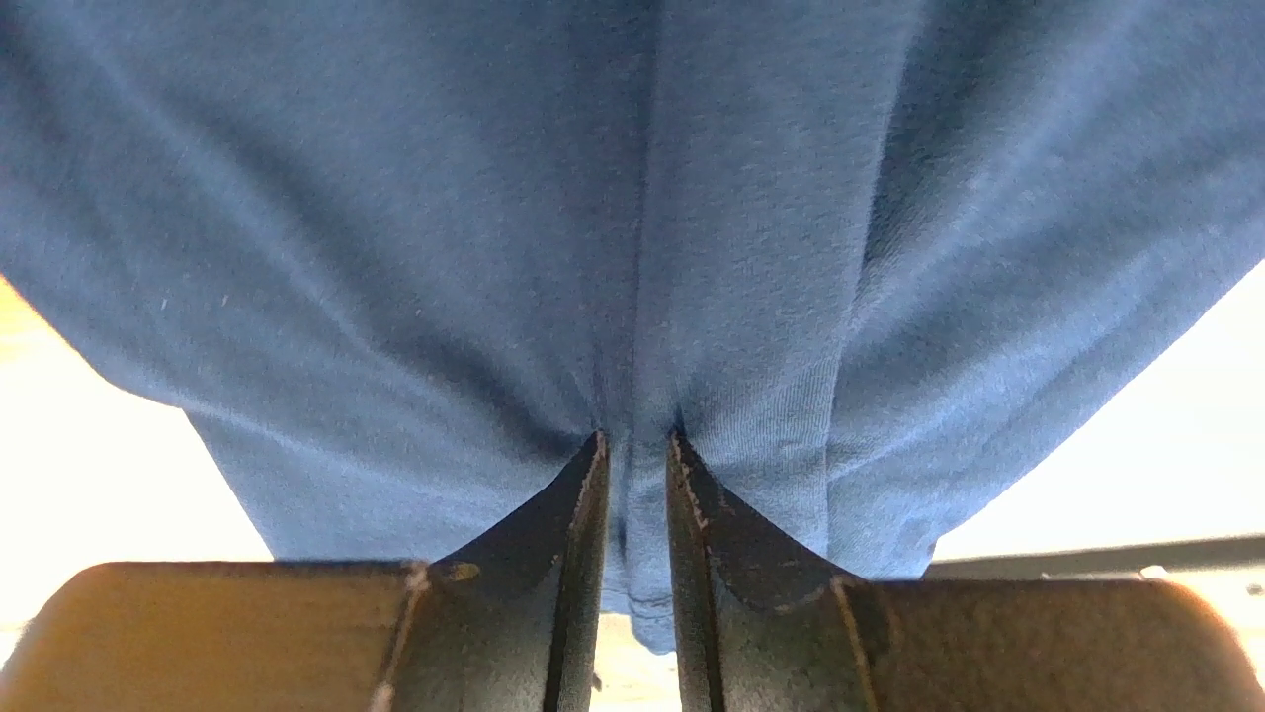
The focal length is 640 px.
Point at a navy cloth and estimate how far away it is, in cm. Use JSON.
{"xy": [432, 233], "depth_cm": 10.3}
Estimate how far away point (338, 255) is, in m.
0.105
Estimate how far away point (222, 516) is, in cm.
18.3
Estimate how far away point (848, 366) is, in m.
0.123
